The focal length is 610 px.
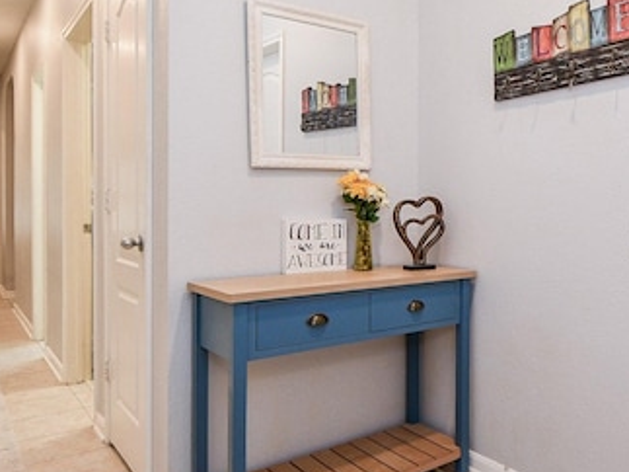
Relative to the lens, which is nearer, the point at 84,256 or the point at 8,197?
the point at 84,256

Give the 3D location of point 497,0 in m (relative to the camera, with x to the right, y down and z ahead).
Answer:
(0.69, -0.89, 2.18)

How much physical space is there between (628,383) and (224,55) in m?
1.73

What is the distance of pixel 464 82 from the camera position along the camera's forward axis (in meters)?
2.36

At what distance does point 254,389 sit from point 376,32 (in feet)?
4.91

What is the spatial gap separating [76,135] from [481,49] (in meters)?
2.56

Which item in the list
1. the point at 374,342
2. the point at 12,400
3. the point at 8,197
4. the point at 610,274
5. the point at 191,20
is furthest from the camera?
the point at 8,197

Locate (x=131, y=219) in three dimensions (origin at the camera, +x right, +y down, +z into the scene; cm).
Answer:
(-69, -7, 254)

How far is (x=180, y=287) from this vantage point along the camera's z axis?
2146 mm

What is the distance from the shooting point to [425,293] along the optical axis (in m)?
2.24

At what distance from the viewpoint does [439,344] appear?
2530mm

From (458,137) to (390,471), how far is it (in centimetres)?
130

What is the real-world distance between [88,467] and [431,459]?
1.44 metres

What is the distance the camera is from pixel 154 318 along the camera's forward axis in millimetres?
2277

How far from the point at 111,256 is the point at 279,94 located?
1.12m

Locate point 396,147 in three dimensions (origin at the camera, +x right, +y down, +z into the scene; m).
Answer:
(0.36, -0.38, 2.58)

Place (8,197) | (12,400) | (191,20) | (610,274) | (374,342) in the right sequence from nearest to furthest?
(610,274) → (191,20) → (374,342) → (12,400) → (8,197)

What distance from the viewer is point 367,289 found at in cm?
211

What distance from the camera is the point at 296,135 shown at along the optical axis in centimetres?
233

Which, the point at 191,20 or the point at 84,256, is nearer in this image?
the point at 191,20

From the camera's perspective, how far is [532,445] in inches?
82.1

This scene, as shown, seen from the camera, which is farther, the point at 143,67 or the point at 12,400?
the point at 12,400

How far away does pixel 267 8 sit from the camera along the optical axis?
2256mm
